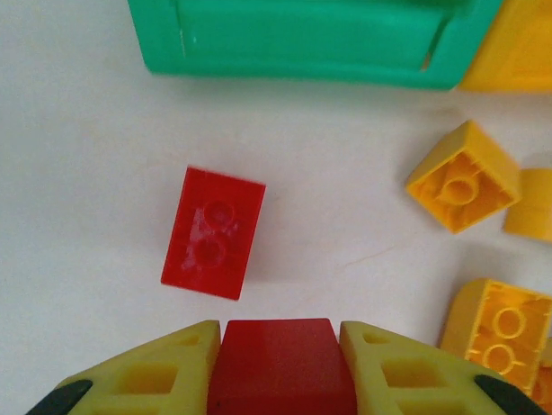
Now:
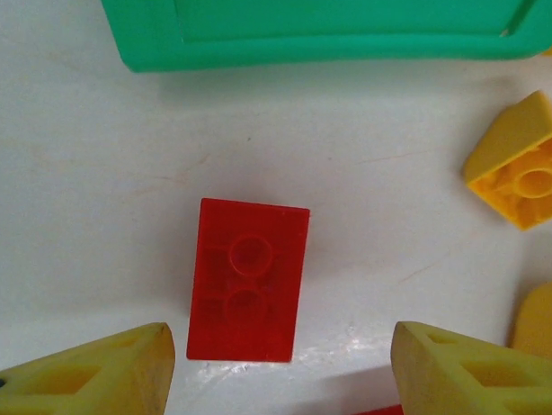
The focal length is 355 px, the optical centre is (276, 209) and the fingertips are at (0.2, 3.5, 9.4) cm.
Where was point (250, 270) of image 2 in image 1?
[216, 225]
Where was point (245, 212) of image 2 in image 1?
[216, 180]
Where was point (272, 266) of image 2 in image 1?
[233, 223]
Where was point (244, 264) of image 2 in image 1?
[212, 220]
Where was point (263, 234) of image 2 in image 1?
[228, 198]
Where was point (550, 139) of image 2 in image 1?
[462, 151]
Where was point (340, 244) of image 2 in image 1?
[300, 225]
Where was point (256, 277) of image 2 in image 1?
[220, 231]
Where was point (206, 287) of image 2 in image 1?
[181, 232]
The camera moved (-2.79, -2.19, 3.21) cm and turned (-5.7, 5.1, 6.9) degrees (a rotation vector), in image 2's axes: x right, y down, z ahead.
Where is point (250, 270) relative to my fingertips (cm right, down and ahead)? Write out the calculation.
In image 1: (216, 225)
Lens distortion: small
Without the rotation = (216, 225) rotated by (5.7, -5.1, -6.9) degrees = (183, 199)
Parallax in y = 199 - 270 = -71 px
Pixels from centre = 199 - 209 = -10 px
Depth = (focal length × move down - pixels from centre × move ahead) / parallax = (355 × (-2.19) - (-10) × 3.21) / (-71) = (-777.45 - (-32.1)) / (-71) = -745.35 / (-71) = 10.5 cm
Right of the camera = (x - centre x) × depth / focal length = (250 - 276) × 10.5 / 355 = -0.8 cm
Down from the camera = (y - centre y) × depth / focal length = (270 - 209) × 10.5 / 355 = 1.8 cm
Offset = (right, down, depth) - fingertips = (-0.8, 1.8, 10.5) - (0.2, 3.5, 9.4) = (-1.0, -1.7, 1.1) cm
Between the fingers? no
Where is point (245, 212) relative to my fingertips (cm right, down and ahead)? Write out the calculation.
In image 1: (216, 180)
Lens distortion: small
Without the rotation = (216, 180) rotated by (5.7, -5.1, -6.9) degrees = (177, 153)
Parallax in x = 177 - 245 = -68 px
Pixels from centre = 177 - 276 = -99 px
Depth = (focal length × move right - pixels from centre × move ahead) / parallax = (355 × (-2.79) - (-99) × 3.21) / (-68) = (-990.45 - (-317.79)) / (-68) = -672.66 / (-68) = 9.9 cm
Right of the camera = (x - centre x) × depth / focal length = (245 - 276) × 9.9 / 355 = -0.9 cm
Down from the camera = (y - centre y) × depth / focal length = (212 - 209) × 9.9 / 355 = 0.1 cm
Offset = (right, down, depth) - fingertips = (-0.9, 0.1, 9.9) - (0.2, 3.5, 9.4) = (-1.1, -3.4, 0.5) cm
Between the fingers? no
